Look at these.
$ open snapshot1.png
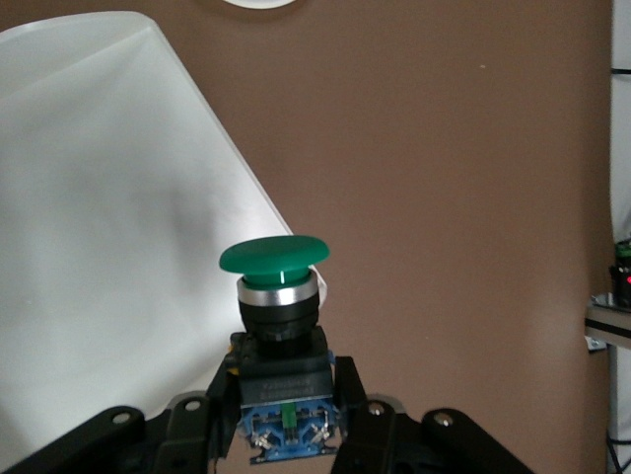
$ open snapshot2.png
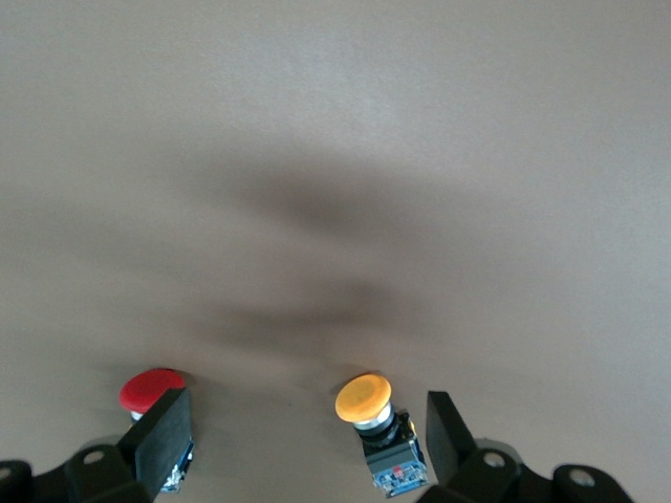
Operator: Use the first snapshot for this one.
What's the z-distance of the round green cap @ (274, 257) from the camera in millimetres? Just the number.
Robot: 134
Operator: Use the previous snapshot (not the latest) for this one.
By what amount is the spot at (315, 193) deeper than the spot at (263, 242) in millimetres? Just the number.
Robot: 249
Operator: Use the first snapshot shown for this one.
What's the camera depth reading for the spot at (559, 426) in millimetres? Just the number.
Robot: 502
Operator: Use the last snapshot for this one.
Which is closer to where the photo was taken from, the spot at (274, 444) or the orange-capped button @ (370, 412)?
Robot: orange-capped button @ (370, 412)
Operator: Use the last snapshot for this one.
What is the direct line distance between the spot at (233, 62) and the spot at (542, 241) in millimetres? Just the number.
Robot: 215
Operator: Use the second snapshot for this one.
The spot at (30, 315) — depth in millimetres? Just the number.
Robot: 265
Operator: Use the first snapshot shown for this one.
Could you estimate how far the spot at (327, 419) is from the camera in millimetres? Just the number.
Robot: 143
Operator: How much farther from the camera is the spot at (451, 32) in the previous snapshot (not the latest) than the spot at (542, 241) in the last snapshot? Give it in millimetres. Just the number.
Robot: 180
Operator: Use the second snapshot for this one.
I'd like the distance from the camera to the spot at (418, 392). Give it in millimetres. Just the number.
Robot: 284
